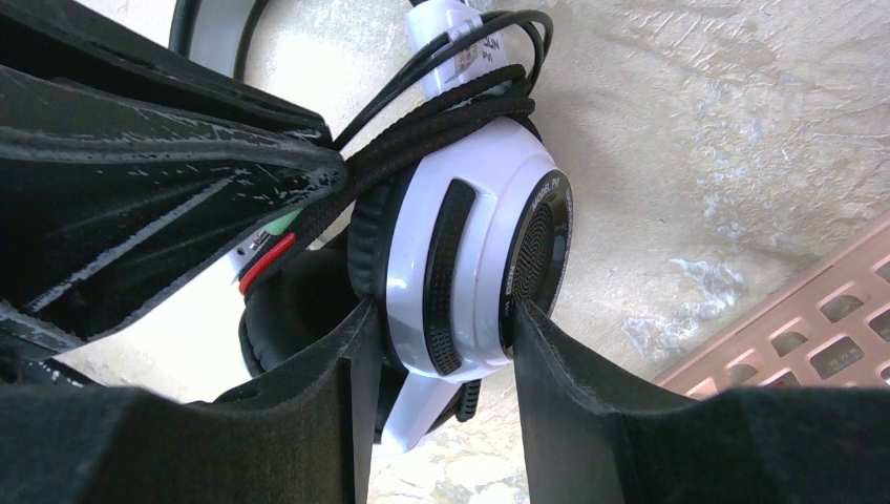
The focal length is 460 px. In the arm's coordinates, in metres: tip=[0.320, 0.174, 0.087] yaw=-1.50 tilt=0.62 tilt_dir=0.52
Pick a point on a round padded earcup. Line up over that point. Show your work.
Round padded earcup: pixel (304, 299)
Going straight down, the gripper lands at: (448, 305)
Error right in the picture ~ -0.058 m
Error up in the picture ~ -0.007 m
Picture right, in the arm's axes = (cos(yaw), sin(yaw)) = (cos(-1.50), sin(-1.50)) = (0.071, -0.997)
Picture up, in the arm's axes = (-sin(yaw), cos(yaw)) = (0.997, 0.071)
Move = error right * picture right + error up * picture up = -0.058 * (0.071, -0.997) + (-0.007) * (0.997, 0.071) = (-0.011, 0.057) m
Goal = tip + move = (0.320, 0.174) + (-0.011, 0.057) = (0.309, 0.231) m
Distance to move = sqrt((-0.011)**2 + 0.057**2) = 0.058 m
Lined up before moving (within 0.02 m)? 0.058 >= 0.02, so no
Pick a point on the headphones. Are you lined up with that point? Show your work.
Headphones: pixel (449, 249)
Going straight down, the gripper lands at: (448, 305)
Error right in the picture ~ 0.005 m
Error up in the picture ~ 0.024 m
Picture right, in the arm's axes = (cos(yaw), sin(yaw)) = (cos(-1.50), sin(-1.50)) = (0.071, -0.997)
Picture up, in the arm's axes = (-sin(yaw), cos(yaw)) = (0.997, 0.071)
Move = error right * picture right + error up * picture up = 0.005 * (0.071, -0.997) + 0.024 * (0.997, 0.071) = (0.024, -0.003) m
Goal = tip + move = (0.320, 0.174) + (0.024, -0.003) = (0.344, 0.171) m
Distance to move = sqrt(0.024**2 + (-0.003)**2) = 0.024 m
Lined up (within 0.02 m)? 0.024 >= 0.02, so no
